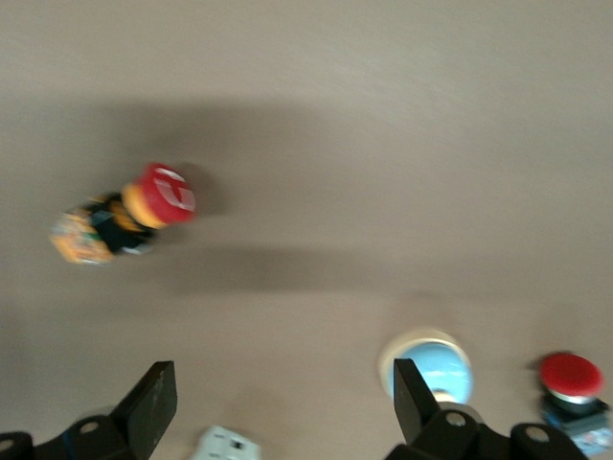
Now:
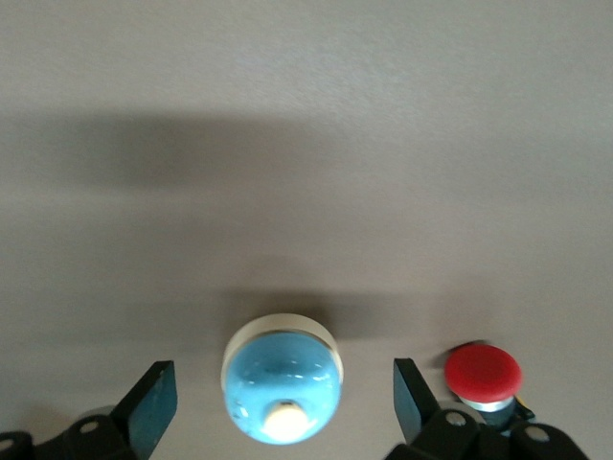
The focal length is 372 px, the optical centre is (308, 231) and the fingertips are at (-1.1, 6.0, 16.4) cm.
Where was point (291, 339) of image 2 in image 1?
[434, 346]
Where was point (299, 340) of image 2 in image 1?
[438, 347]
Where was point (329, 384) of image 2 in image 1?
[462, 378]
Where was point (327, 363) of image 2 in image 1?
[458, 363]
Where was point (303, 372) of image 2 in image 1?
[446, 369]
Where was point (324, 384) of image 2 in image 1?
[458, 377]
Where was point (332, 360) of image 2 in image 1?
[462, 361]
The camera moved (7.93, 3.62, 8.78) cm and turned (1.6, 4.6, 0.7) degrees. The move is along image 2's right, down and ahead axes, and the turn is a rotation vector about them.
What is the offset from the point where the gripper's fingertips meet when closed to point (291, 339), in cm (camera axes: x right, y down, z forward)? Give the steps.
Match in image 1: (434, 346)
Lens distortion: small
Corrected for the turn = (434, 346) rotated by (-1.6, -4.6, -0.7) degrees = (404, 353)
Parallax in x = 404 - 291 = 113 px
Pixels from centre = 404 - 308 = 96 px
Depth = (focal length * move right - pixels from centre * move ahead) / parallax = (372 * 7.93 - 96 * 8.78) / 113 = (2949.96 - 842.88) / 113 = 2107.08 / 113 = 18.6 cm
Right of the camera = (x - centre x) * depth / focal length = (291 - 308) * 18.6 / 372 = -0.9 cm
Down from the camera = (y - centre y) * depth / focal length = (339 - 231) * 18.6 / 372 = 5.4 cm
From the fingertips = (right, down, depth) - fingertips = (-0.9, 5.4, 18.6) - (-1.1, 6.0, 16.4) = (0.2, -0.6, 2.2) cm
Between the fingers? no
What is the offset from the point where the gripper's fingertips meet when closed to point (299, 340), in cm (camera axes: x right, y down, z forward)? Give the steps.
Match in image 1: (438, 347)
Lens distortion: small
Corrected for the turn = (438, 347) rotated by (-1.6, -4.6, -0.7) degrees = (408, 354)
Parallax in x = 408 - 299 = 109 px
Pixels from centre = 408 - 308 = 100 px
Depth = (focal length * move right - pixels from centre * move ahead) / parallax = (372 * 7.93 - 100 * 8.78) / 109 = (2949.96 - 878) / 109 = 2071.96 / 109 = 19.0 cm
Right of the camera = (x - centre x) * depth / focal length = (299 - 308) * 19.0 / 372 = -0.5 cm
Down from the camera = (y - centre y) * depth / focal length = (340 - 231) * 19.0 / 372 = 5.6 cm
From the fingertips = (right, down, depth) - fingertips = (-0.5, 5.6, 19.0) - (-1.1, 6.0, 16.4) = (0.6, -0.4, 2.6) cm
Between the fingers? no
